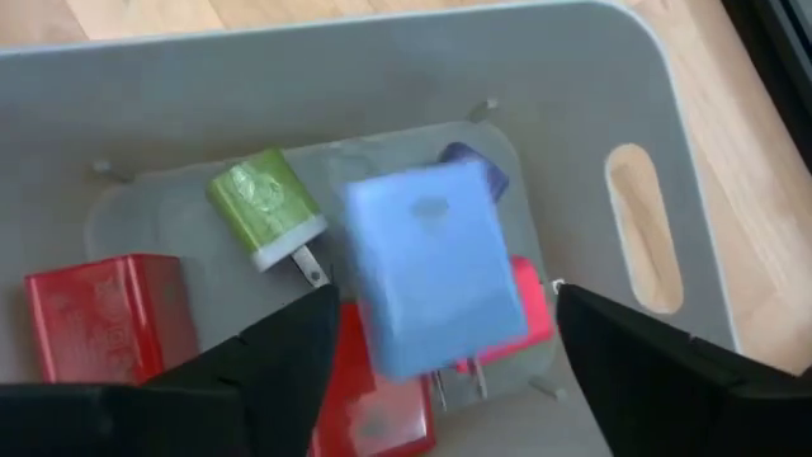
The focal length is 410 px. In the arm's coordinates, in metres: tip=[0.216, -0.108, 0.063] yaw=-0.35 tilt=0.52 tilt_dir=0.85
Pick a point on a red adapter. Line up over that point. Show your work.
Red adapter: at (114, 328)
Going straight down, the gripper lands at: (397, 292)
Offset right in the picture ≈ -0.091 m
Offset up in the picture ≈ -0.010 m
Picture right, in the arm's axes = (cos(yaw), sin(yaw)) = (cos(-0.35), sin(-0.35)) = (0.939, -0.343)
Picture up, in the arm's axes = (-sin(yaw), cos(yaw)) = (0.343, 0.939)
Move = offset right × picture right + offset up × picture up = -0.091 × (0.939, -0.343) + (-0.010) × (0.343, 0.939) = (-0.089, 0.022) m
Goal = tip + move = (0.216, -0.108) + (-0.089, 0.022) = (0.127, -0.086) m
Length of the move = √((-0.089)² + 0.022²) = 0.092 m
Lined up to begin with (within 0.02 m)? 0.092 ≥ 0.02, so no
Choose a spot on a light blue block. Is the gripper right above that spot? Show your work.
Light blue block: at (399, 208)
Going straight down, the gripper lands at: (397, 292)
Offset right in the picture ≈ -0.013 m
Offset up in the picture ≈ 0.025 m
Picture right, in the arm's axes = (cos(yaw), sin(yaw)) = (cos(-0.35), sin(-0.35)) = (0.939, -0.343)
Picture up, in the arm's axes = (-sin(yaw), cos(yaw)) = (0.343, 0.939)
Move = offset right × picture right + offset up × picture up = -0.013 × (0.939, -0.343) + 0.025 × (0.343, 0.939) = (-0.004, 0.028) m
Goal = tip + move = (0.216, -0.108) + (-0.004, 0.028) = (0.212, -0.080) m
Length of the move = √((-0.004)² + 0.028²) = 0.028 m
Lined up (within 0.02 m)? 0.028 ≥ 0.02, so no
